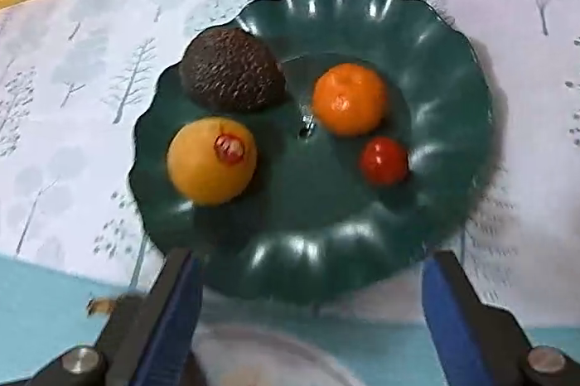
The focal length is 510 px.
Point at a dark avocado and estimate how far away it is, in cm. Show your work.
Location: (228, 69)
Opposite edges: (180, 72), (280, 67)
Apparent span = sqrt((280 - 180)**2 + (72 - 67)**2) = 100 px
Actual span ~ 6.7 cm
Depth = focal length * actual span / apparent span = 510 * 6.7 / 100 = 34.2 cm
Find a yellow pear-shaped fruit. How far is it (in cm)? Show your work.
Location: (210, 155)
Opposite edges: (166, 161), (256, 161)
Apparent span = 256 - 166 = 90 px
Actual span ~ 5.5 cm
Depth = focal length * actual span / apparent span = 510 * 5.5 / 90 = 31.2 cm
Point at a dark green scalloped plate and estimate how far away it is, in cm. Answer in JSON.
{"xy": [311, 234], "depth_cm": 29.3}
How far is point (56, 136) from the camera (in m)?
0.411
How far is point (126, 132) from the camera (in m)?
0.388
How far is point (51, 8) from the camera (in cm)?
54.4
